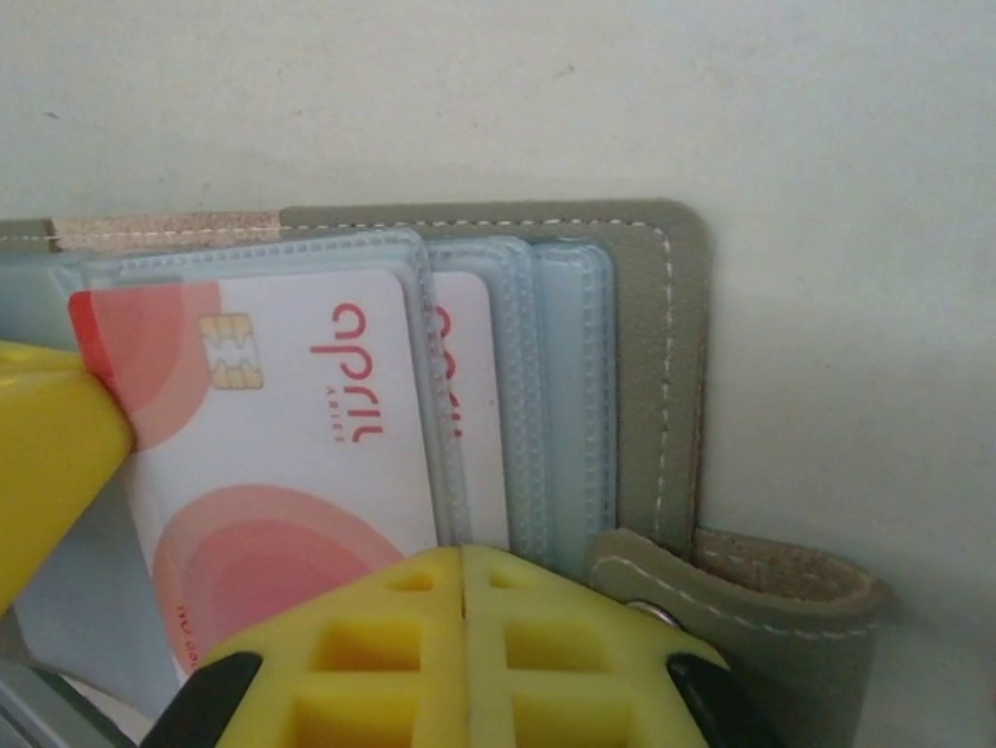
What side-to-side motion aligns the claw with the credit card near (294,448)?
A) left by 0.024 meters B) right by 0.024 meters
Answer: A
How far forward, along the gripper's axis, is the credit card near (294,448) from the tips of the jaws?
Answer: 0.008 meters
